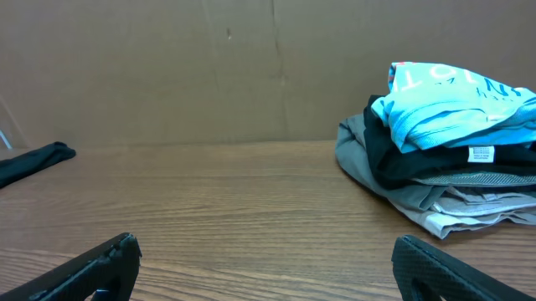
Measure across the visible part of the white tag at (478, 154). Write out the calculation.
True size ≈ 2.5 cm
Endpoints: (469, 154), (493, 154)
Apparent size = 493 - 469 = 24 px
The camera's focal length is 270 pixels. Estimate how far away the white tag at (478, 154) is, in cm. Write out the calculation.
Depth = focal length · true size / apparent size = 270 · 2.5 / 24 = 28.1 cm
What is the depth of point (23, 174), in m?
0.638
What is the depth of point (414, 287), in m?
0.083
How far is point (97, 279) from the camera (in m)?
0.073
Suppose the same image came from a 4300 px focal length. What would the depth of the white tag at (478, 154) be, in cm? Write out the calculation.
Depth = focal length · true size / apparent size = 4300 · 2.5 / 24 = 447.9 cm
